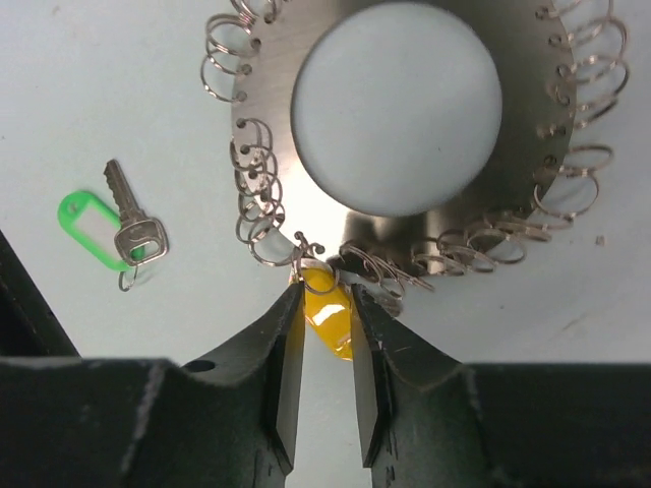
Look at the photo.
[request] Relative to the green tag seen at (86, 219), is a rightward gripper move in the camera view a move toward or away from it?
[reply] away from
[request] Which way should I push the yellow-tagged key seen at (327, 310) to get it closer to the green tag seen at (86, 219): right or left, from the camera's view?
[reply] left
